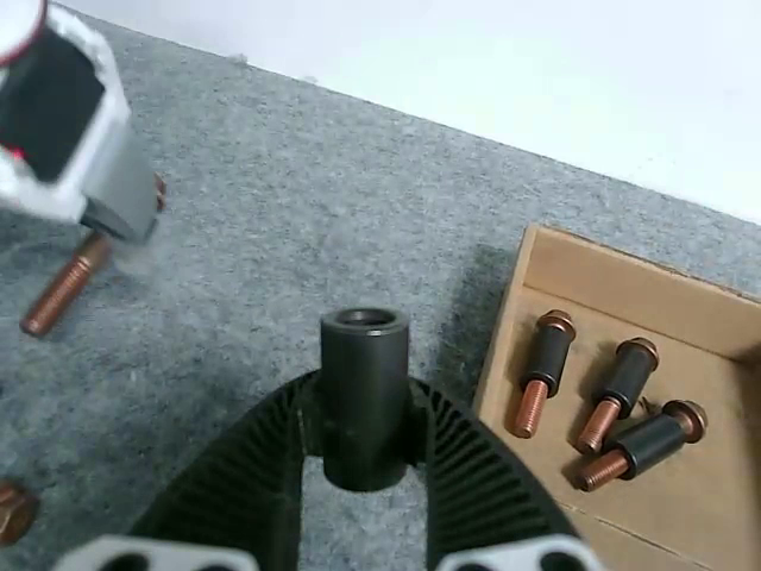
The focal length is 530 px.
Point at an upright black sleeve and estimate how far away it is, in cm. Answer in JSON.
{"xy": [363, 381], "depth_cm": 11.2}
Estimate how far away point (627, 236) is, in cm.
37.2
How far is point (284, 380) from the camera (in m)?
0.231
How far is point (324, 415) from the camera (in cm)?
11.6
